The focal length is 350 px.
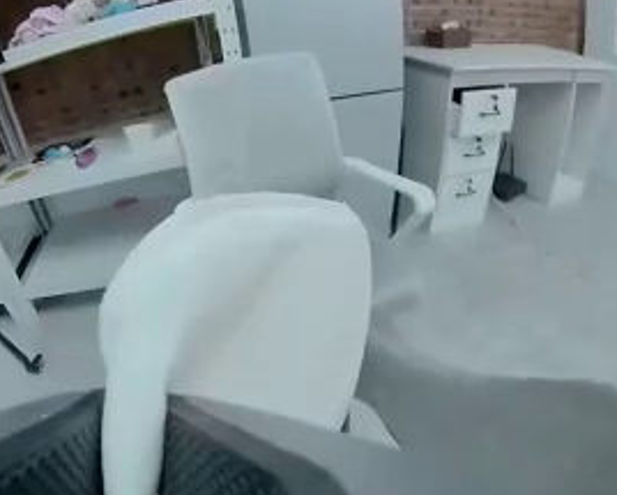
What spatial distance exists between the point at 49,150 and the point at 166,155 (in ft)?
1.643

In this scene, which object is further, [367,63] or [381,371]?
[367,63]

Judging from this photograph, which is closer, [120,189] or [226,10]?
[226,10]

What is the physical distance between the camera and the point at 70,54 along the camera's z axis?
3.776 ft

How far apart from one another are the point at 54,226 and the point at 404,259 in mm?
1553

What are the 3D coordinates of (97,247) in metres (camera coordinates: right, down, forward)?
(-0.879, 0.007, 1.298)

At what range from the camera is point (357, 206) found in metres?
1.401

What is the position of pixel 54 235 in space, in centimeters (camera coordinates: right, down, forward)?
(-118.3, -4.7, 134.9)

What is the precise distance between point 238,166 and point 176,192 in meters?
0.901

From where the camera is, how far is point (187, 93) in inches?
32.45

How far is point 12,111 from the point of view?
3.726 feet

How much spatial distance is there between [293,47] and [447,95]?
714mm

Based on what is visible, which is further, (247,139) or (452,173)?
(452,173)

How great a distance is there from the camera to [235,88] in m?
0.887

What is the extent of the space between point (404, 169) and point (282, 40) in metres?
1.026

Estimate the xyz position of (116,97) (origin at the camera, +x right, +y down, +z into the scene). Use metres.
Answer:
(-0.834, -0.715, 1.356)

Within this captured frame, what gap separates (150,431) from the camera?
92 mm

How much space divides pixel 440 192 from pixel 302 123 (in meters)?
0.901

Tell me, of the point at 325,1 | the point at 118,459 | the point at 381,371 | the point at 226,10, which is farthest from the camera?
the point at 325,1

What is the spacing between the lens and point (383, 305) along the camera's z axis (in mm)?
841

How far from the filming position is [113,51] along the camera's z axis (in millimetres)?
1237

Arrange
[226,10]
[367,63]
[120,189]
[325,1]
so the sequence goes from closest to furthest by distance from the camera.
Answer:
[226,10] < [325,1] < [367,63] < [120,189]

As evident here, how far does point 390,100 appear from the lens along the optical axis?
1221mm
